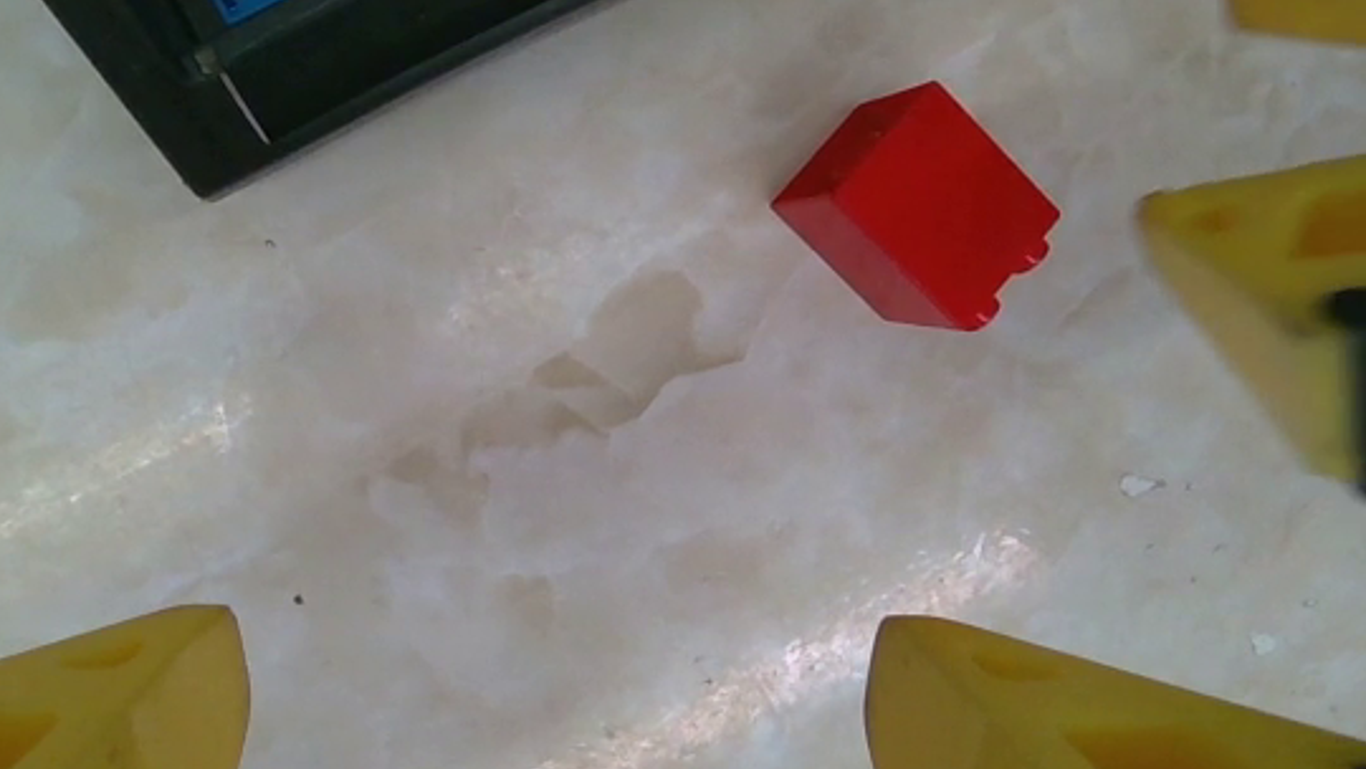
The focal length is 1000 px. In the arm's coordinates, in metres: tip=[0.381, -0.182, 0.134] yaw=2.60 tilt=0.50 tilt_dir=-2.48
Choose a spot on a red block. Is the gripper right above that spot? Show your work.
Red block: pixel (911, 203)
Where the gripper would land: (450, 465)
Offset right in the image ≈ 0.085 m
Offset up in the image ≈ 0.053 m
Image right, in the arm's axes = (cos(yaw), sin(yaw)) = (cos(2.60), sin(2.60)) = (-0.857, 0.516)
Image up, in the arm's axes = (-sin(yaw), cos(yaw)) = (-0.516, -0.857)
Move = offset right × image right + offset up × image up = 0.085 × (-0.857, 0.516) + 0.053 × (-0.516, -0.857) = (-0.100, -0.002) m
New position = tip + move = (0.381, -0.182) + (-0.100, -0.002) = (0.281, -0.184) m
Length of the move = √((-0.100)² + (-0.002)²) = 0.100 m
Lined up (within 0.02 m)? 0.100 ≥ 0.02, so no
